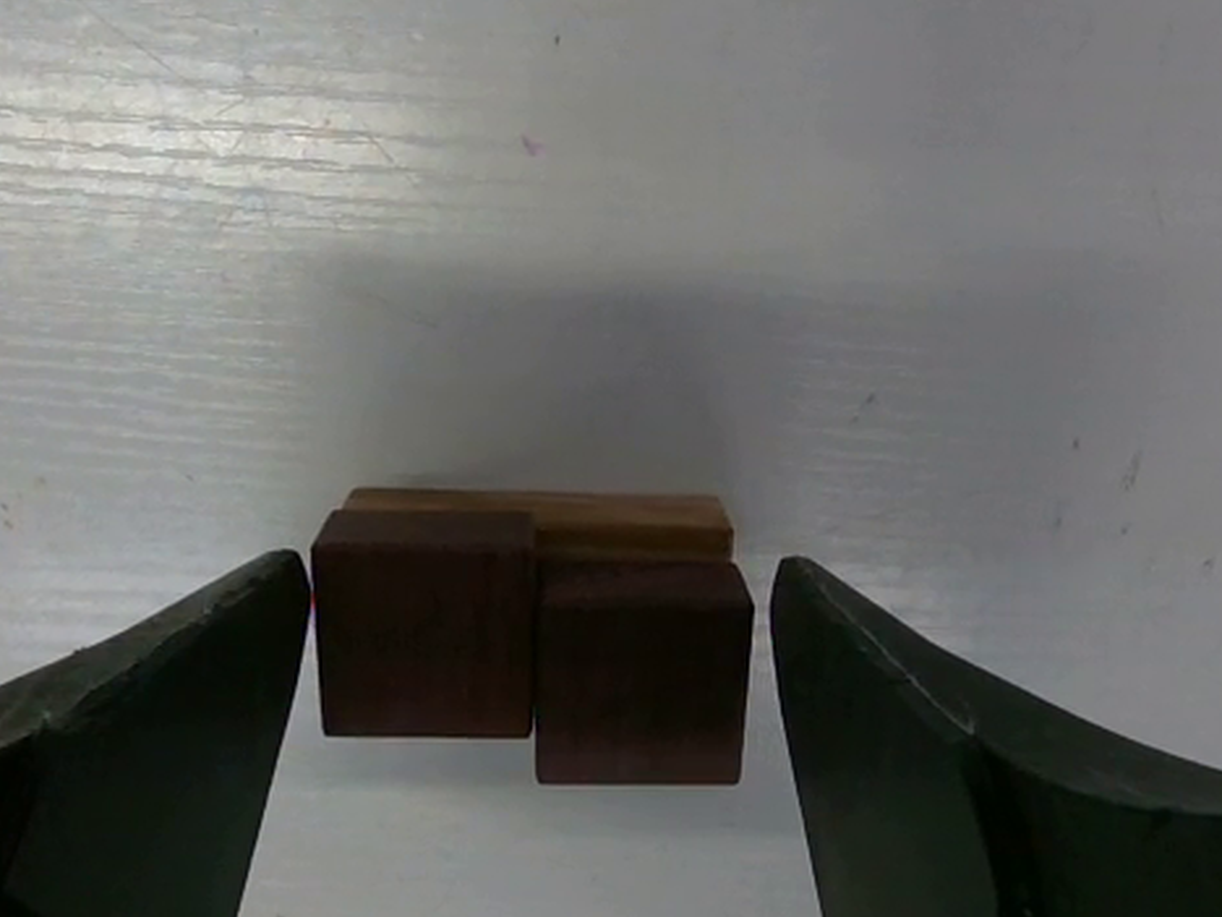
Edge to edge, the brown block @ (421, 594) spans 3 cm.
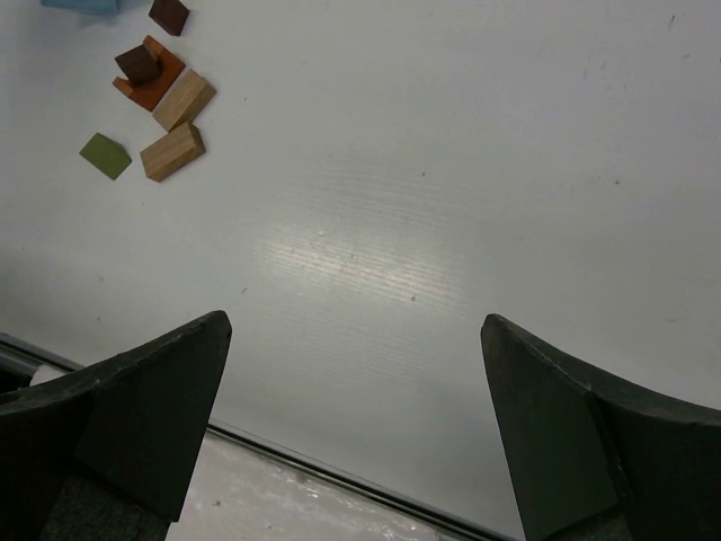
Edge to edge, the dark brown cube @ (139, 64) spans 3 cm.
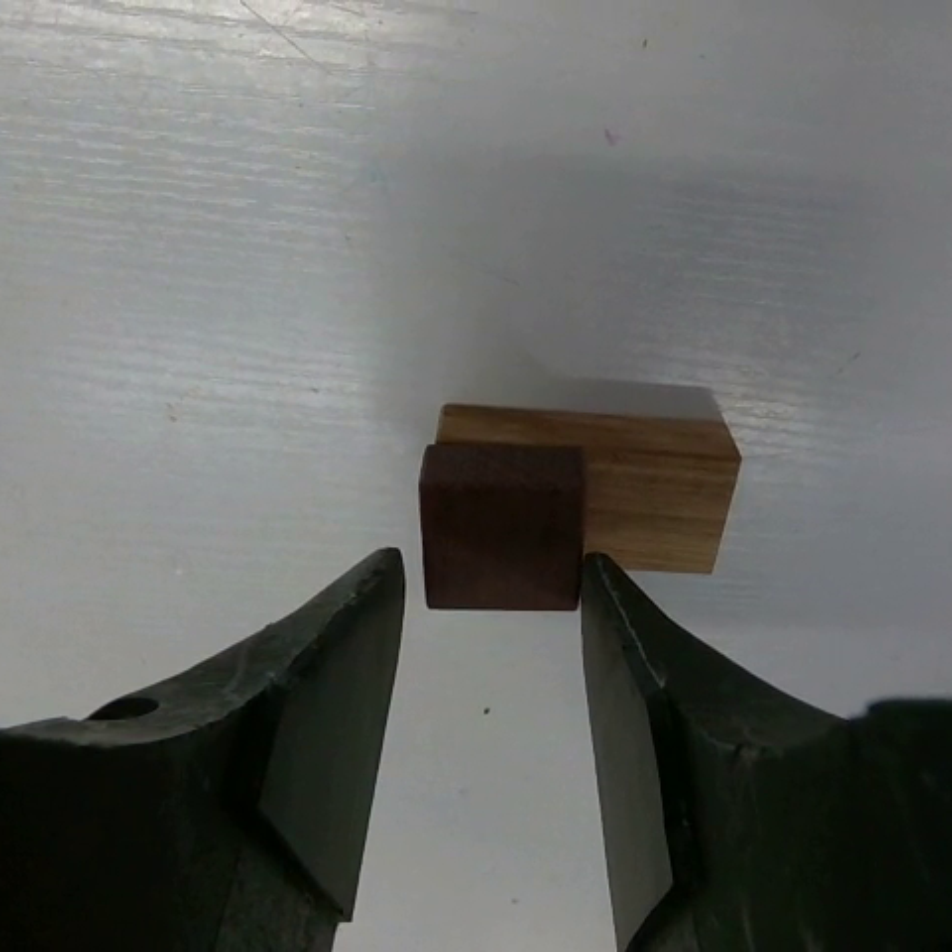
Edge to edge, the reddish-brown block @ (498, 506) spans 3 cm.
